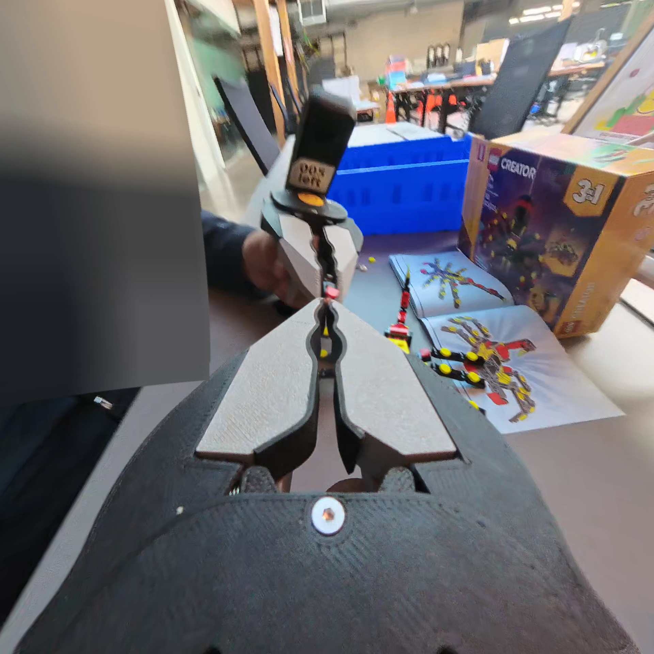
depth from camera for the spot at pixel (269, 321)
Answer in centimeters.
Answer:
31.9cm
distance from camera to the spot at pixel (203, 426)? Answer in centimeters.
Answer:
7.0cm
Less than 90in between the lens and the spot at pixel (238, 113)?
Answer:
yes
